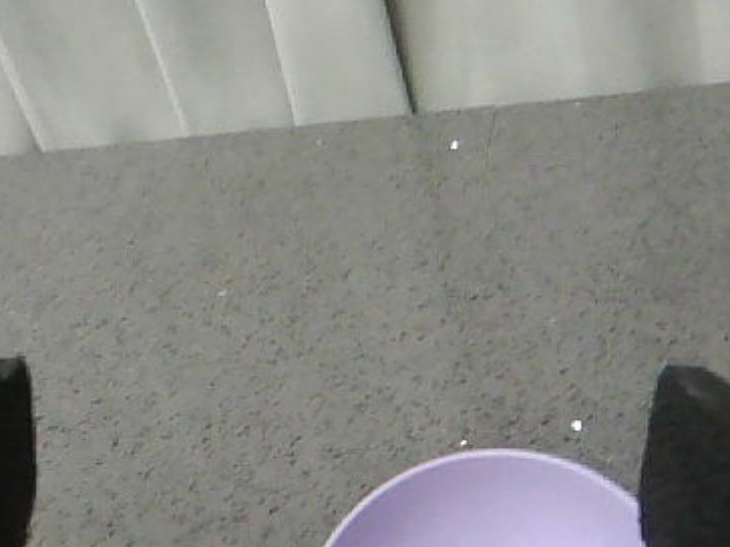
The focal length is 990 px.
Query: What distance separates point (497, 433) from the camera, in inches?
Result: Around 19.1 inches.
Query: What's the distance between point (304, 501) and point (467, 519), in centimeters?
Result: Around 10.6 centimeters.
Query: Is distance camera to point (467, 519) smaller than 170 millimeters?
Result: No.
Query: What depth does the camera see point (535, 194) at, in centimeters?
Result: Around 62.9 centimeters.
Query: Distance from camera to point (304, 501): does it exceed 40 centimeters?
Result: Yes.
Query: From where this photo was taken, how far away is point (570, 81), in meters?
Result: Around 0.712 meters.
